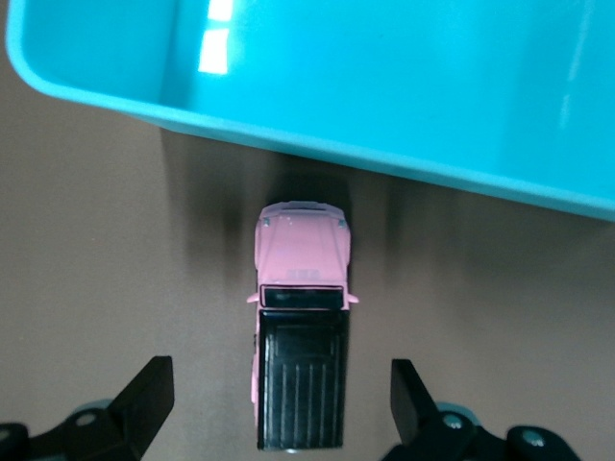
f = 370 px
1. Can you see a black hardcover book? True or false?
false
2. How far ahead, along the approach direction, is the jeep from the gripper fingers? Don't guess: give "NOT_FOUND" if it isn't shown.
approx. 11 millimetres
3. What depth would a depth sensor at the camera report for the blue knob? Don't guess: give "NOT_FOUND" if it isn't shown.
NOT_FOUND
